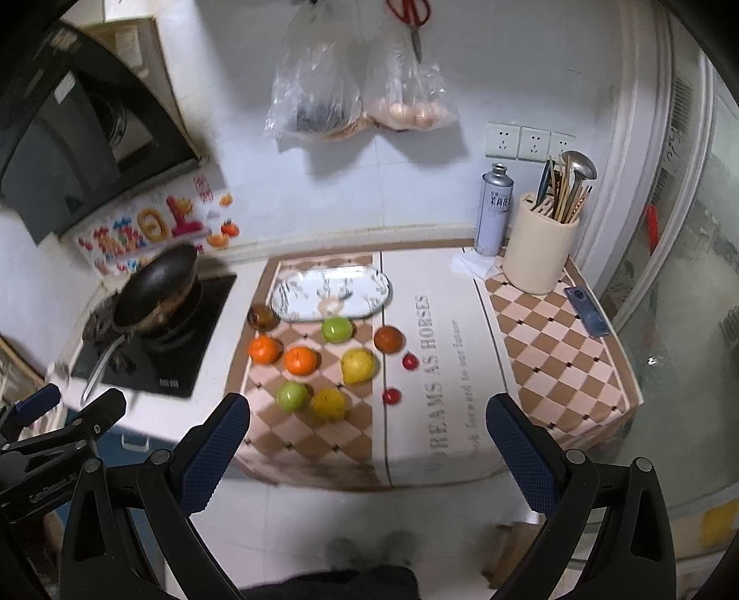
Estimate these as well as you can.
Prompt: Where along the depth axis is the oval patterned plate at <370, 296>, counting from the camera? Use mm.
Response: 652 mm.

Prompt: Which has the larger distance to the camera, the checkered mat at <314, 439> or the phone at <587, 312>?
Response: The phone.

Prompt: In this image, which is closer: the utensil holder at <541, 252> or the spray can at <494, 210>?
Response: The utensil holder.

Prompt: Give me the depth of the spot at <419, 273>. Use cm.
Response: 69.5 cm.

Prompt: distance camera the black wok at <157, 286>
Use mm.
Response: 683 mm.

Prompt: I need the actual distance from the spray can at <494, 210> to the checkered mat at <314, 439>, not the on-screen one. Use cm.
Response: 63.0 cm.

